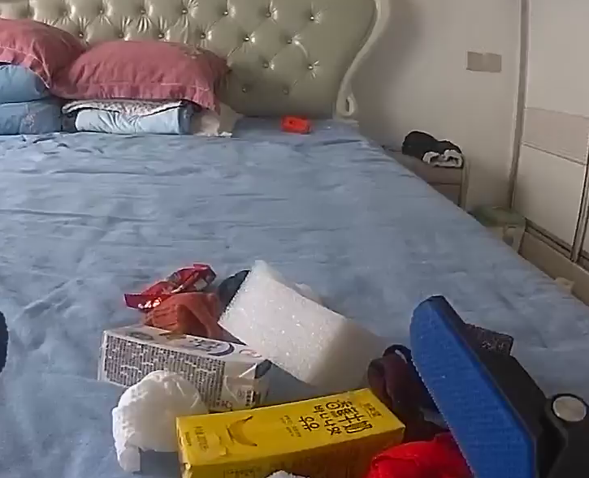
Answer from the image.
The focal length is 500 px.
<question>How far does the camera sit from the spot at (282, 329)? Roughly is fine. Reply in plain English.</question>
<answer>From the viewpoint of this photo, the spot at (282, 329) is 32 cm away.</answer>
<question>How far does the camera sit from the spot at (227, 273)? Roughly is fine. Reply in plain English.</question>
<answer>From the viewpoint of this photo, the spot at (227, 273) is 58 cm away.</answer>
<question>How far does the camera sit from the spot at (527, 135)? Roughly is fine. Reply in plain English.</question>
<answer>From the viewpoint of this photo, the spot at (527, 135) is 225 cm away.</answer>
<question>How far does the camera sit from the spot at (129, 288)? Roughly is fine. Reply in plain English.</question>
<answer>From the viewpoint of this photo, the spot at (129, 288) is 51 cm away.</answer>
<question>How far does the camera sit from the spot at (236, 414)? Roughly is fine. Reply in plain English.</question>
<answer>From the viewpoint of this photo, the spot at (236, 414) is 27 cm away.</answer>
